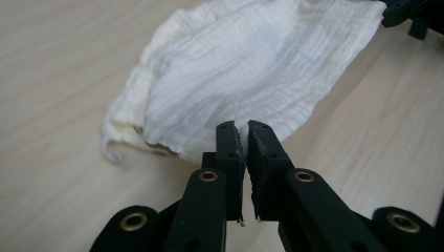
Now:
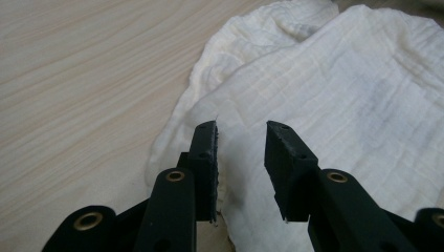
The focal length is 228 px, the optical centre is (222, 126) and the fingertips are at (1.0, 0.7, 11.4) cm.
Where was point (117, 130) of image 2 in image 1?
[79, 101]
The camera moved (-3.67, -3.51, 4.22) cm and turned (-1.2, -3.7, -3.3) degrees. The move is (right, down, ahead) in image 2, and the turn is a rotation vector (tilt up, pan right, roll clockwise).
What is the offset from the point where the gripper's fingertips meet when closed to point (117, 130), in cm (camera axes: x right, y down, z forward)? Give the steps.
Match in image 1: (79, 101)
Lens distortion: small
Without the rotation = (79, 101) rotated by (1.2, 3.7, 3.3) degrees = (100, 90)
Parallax in y = 90 - 130 = -40 px
Pixels from centre = 90 - 126 = -36 px
Depth = (focal length * move down - pixels from centre * move ahead) / parallax = (228 * (-3.51) - (-36) * 4.22) / (-40) = (-800.28 - (-151.92)) / (-40) = -648.36 / (-40) = 16.2 cm
Right of the camera = (x - centre x) * depth / focal length = (117 - 222) * 16.2 / 228 = -7.5 cm
Down from the camera = (y - centre y) * depth / focal length = (130 - 126) * 16.2 / 228 = 0.3 cm
Offset = (right, down, depth) - fingertips = (-7.5, 0.3, 16.2) - (1.0, 0.7, 11.4) = (-8.5, -0.4, 4.8) cm
Is that point where the fingertips would close? no
